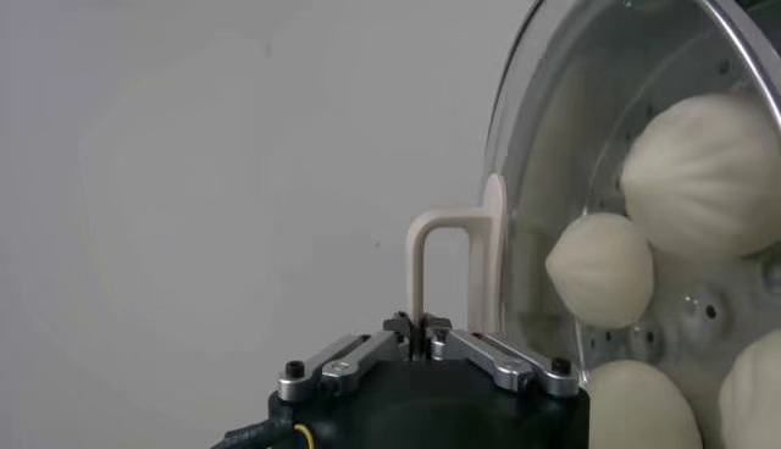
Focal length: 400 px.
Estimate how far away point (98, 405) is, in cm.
54.7
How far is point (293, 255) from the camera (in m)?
0.51
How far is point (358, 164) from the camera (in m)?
0.49
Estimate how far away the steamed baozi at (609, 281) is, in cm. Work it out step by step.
Actual size ≈ 7.3 cm
Edge pixels: (578, 218), (630, 323)
Apparent size = √((630 - 578)² + (323 - 218)²) = 117 px
Depth = focal length × actual size / apparent size = 400 × 7.3 / 117 = 25.0 cm
